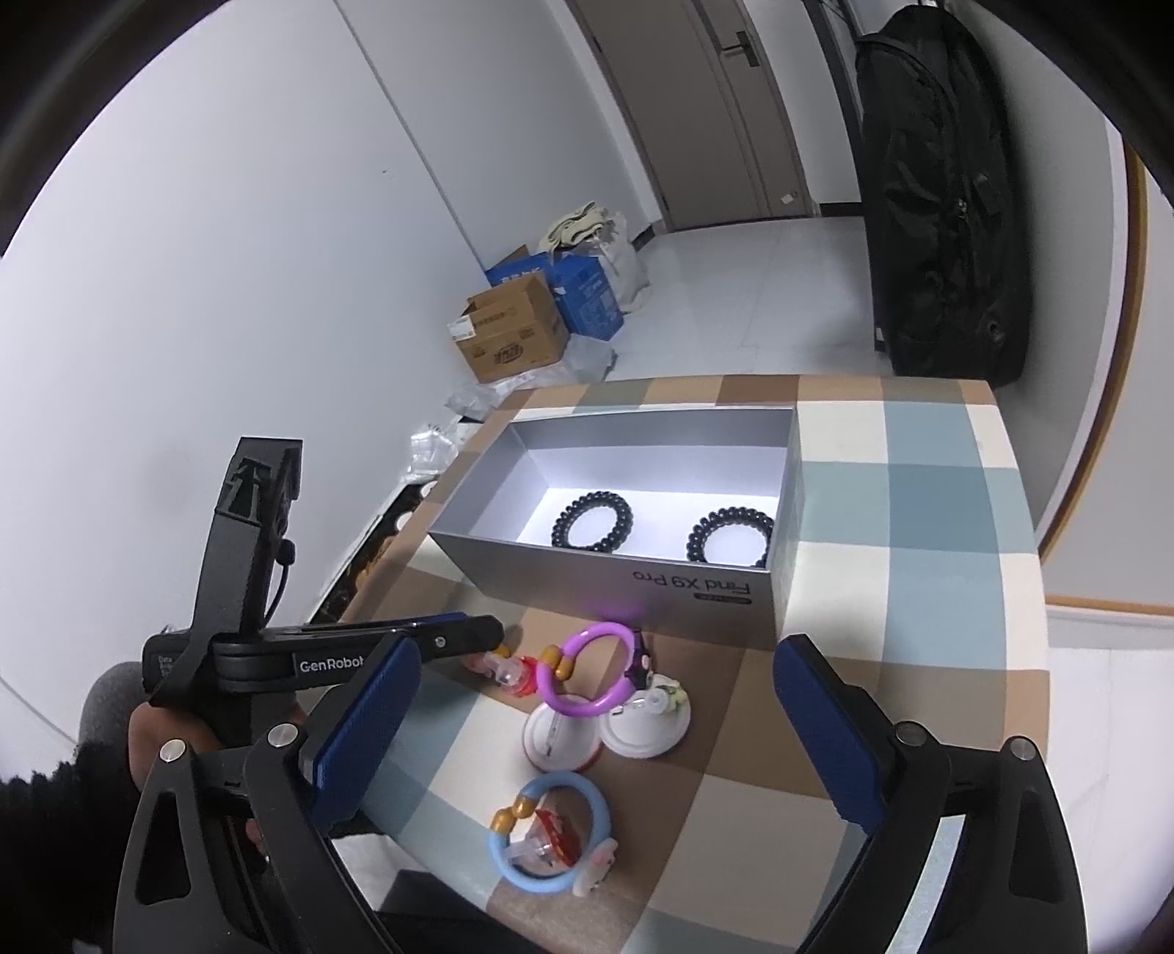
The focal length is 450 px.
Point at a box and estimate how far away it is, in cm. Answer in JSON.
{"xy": [682, 465], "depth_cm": 26.0}
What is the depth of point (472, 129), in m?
1.12
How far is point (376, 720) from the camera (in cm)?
7.6
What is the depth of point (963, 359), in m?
0.33
